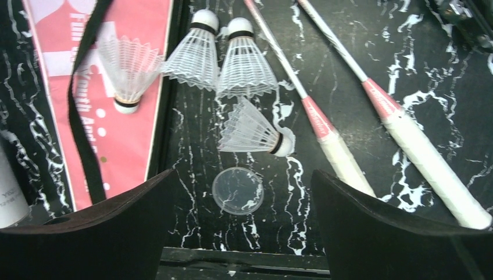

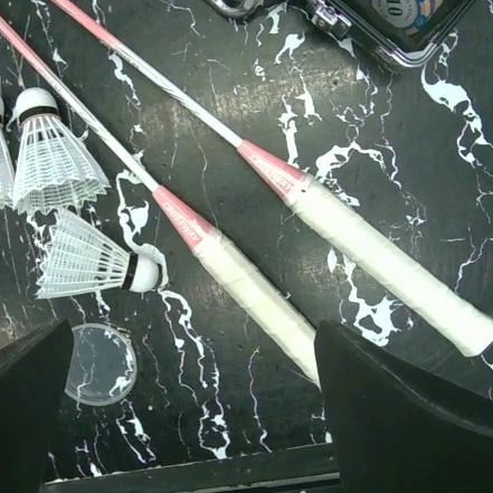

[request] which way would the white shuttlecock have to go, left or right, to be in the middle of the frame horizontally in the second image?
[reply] right
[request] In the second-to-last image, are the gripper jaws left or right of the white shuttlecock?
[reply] right
